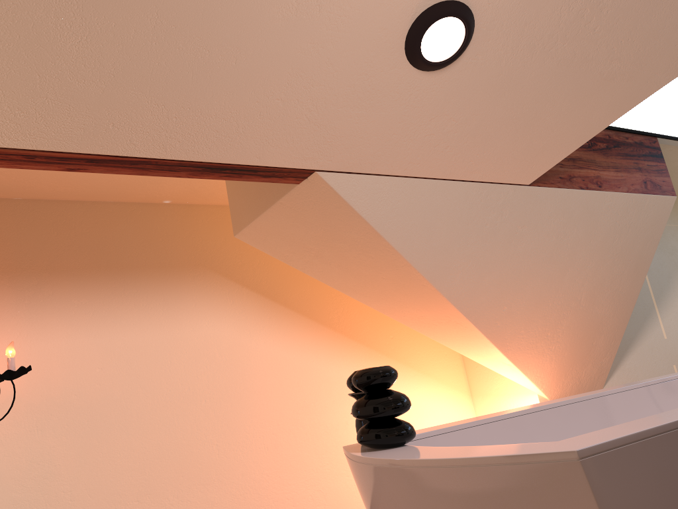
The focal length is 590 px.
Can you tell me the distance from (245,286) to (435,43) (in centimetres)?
182

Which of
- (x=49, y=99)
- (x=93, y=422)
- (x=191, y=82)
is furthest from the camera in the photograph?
(x=93, y=422)

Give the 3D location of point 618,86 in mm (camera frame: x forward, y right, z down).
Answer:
(2353, 1122, -767)

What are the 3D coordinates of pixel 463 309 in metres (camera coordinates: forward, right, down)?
(2.71, 0.58, 0.15)

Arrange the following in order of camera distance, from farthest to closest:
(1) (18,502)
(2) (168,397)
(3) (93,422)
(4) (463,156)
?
(2) (168,397) → (3) (93,422) → (1) (18,502) → (4) (463,156)

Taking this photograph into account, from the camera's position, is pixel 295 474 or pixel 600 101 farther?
pixel 295 474

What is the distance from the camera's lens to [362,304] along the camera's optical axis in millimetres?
3604

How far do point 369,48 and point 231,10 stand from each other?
445 mm

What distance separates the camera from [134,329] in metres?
2.88

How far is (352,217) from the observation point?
87.6 inches

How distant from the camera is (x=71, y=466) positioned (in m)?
2.60

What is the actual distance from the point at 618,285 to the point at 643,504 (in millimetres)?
2457

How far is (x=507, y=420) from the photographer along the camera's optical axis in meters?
1.89

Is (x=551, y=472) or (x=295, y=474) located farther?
(x=295, y=474)

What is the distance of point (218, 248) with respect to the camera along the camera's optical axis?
10.6ft

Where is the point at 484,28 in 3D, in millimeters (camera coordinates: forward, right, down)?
(1885, 467, -800)

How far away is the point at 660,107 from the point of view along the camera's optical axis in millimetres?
3539

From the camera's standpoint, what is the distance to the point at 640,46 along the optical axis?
2.23 meters

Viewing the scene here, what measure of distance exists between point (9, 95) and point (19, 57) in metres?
0.10

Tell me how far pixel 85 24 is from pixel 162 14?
183mm

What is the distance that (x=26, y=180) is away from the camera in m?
2.60

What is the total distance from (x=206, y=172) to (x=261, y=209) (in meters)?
0.53

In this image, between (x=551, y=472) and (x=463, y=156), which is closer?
(x=551, y=472)
